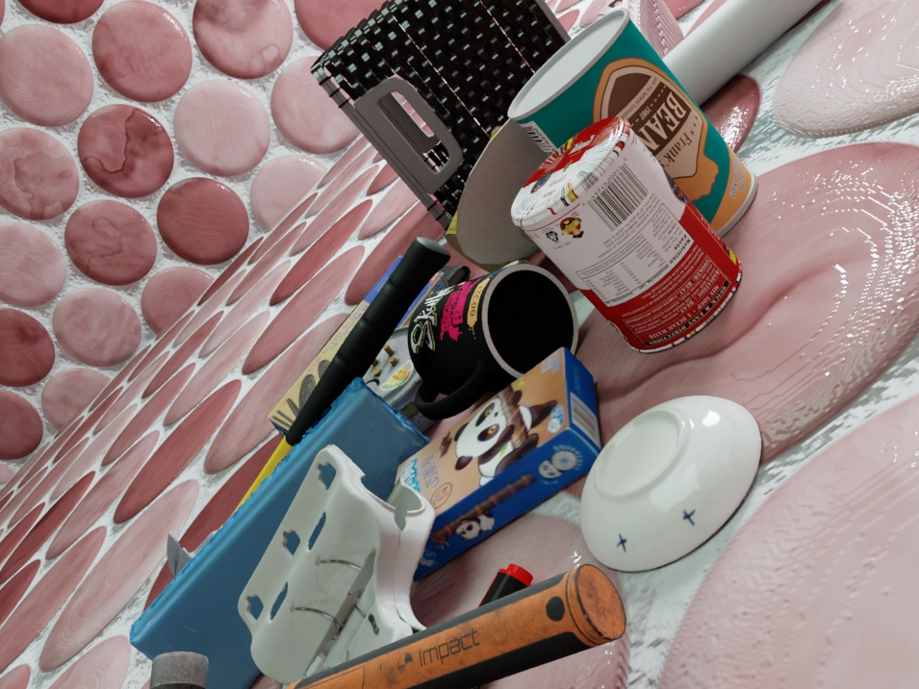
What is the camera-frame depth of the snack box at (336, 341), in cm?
81.8
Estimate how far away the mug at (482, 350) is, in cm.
62.3
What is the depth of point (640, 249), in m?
0.49
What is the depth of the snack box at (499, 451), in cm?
54.9
